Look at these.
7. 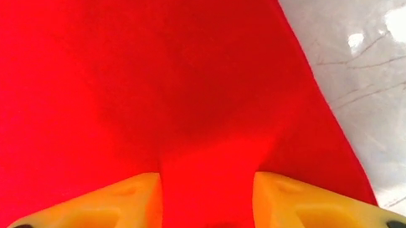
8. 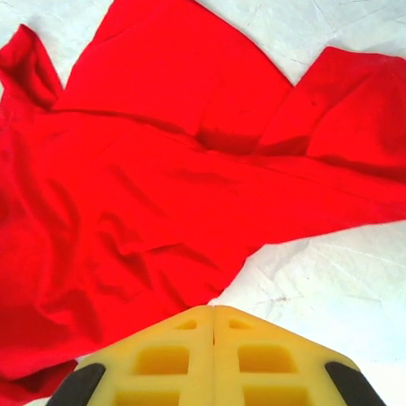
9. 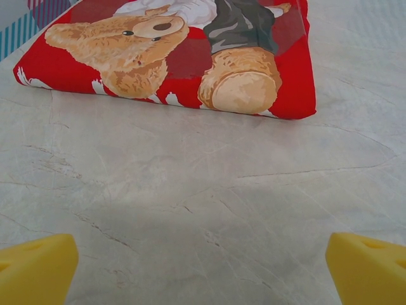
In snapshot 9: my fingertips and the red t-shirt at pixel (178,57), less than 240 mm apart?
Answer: yep
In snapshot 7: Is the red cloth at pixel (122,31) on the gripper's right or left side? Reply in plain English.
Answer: Easy: left.
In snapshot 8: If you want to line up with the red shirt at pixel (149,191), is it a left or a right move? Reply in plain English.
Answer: Going by the photo, left.
